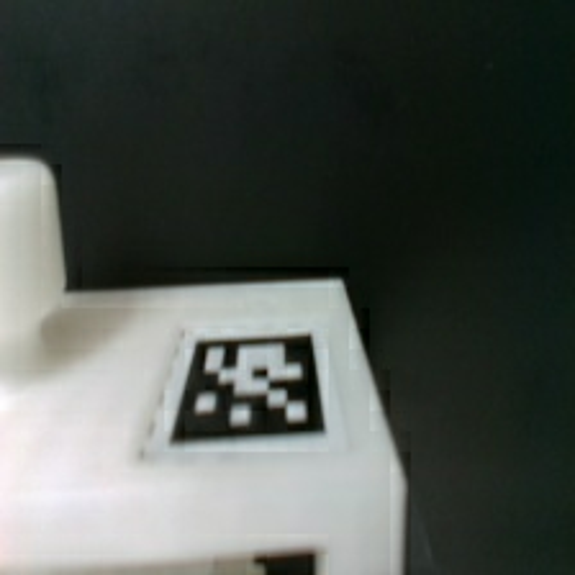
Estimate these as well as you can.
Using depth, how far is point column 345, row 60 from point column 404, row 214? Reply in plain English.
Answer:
Point column 345, row 60 and point column 404, row 214 are 2.3 centimetres apart.
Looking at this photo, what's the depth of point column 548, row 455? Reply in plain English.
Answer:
Point column 548, row 455 is at a depth of 10.4 centimetres.
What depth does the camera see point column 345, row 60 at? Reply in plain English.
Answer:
Relative to the camera, point column 345, row 60 sits at a depth of 8.4 centimetres.
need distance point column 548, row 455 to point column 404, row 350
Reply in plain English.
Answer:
The distance separating point column 548, row 455 and point column 404, row 350 is roughly 4.3 centimetres.
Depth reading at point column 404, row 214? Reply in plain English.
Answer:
The camera depth at point column 404, row 214 is 9.0 centimetres.
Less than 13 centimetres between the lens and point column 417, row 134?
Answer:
Yes
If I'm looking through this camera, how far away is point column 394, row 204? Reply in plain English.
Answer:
From where the picture was taken, point column 394, row 204 is about 9.0 centimetres away.
